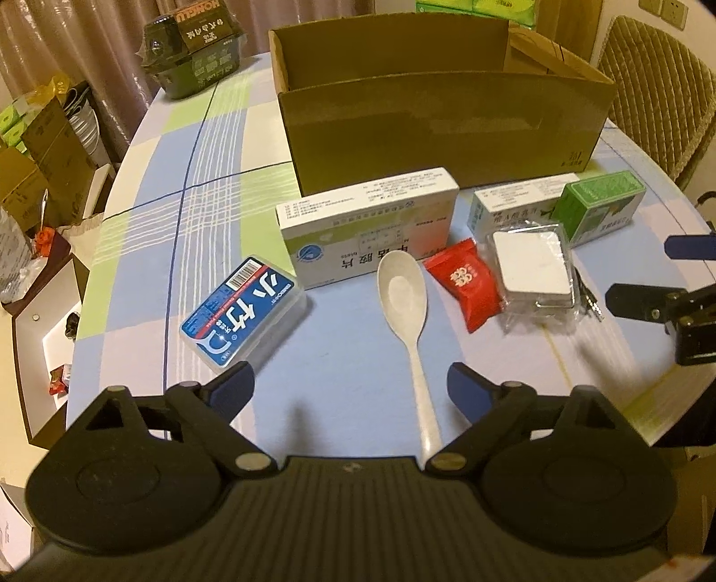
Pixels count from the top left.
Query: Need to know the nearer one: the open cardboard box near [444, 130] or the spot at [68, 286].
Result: open cardboard box near [444, 130]
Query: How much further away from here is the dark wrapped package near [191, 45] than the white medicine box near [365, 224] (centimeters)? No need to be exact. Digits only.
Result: 20
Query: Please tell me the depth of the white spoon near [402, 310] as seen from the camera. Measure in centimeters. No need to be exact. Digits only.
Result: 23
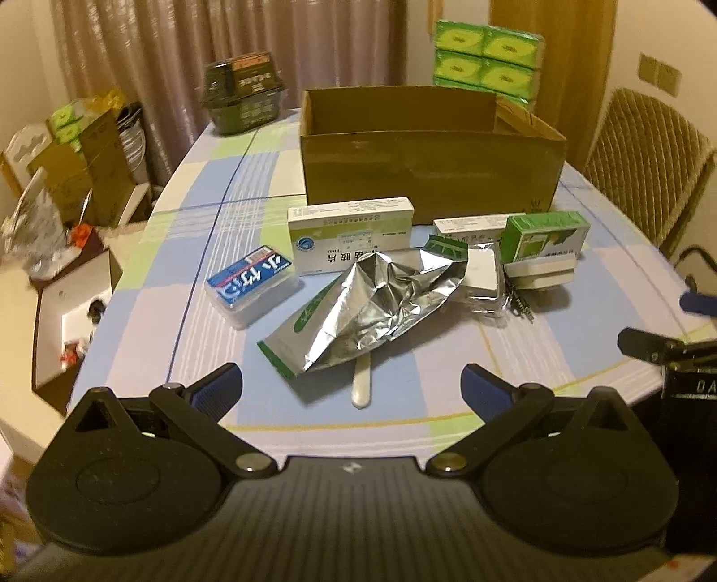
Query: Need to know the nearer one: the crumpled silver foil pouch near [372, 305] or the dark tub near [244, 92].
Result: crumpled silver foil pouch
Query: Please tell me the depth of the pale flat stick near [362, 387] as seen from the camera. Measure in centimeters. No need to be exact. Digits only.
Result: 25
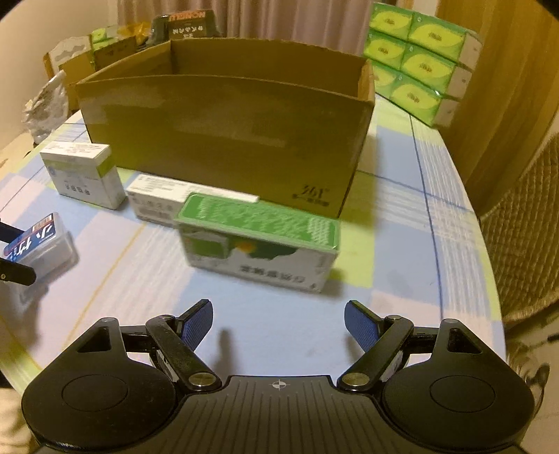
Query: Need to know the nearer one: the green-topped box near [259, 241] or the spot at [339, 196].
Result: green-topped box near [259, 241]
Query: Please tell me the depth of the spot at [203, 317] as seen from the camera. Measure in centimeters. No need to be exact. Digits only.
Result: 12
